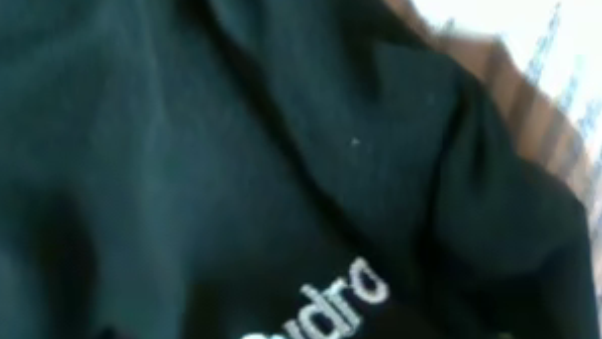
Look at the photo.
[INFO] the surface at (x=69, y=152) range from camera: 14 centimeters
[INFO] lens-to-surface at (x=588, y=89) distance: 11 centimeters
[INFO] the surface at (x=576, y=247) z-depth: 11 centimeters
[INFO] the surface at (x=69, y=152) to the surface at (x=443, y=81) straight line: 8 centimeters
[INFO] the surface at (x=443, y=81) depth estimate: 11 centimeters
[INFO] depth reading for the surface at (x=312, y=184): 12 centimeters
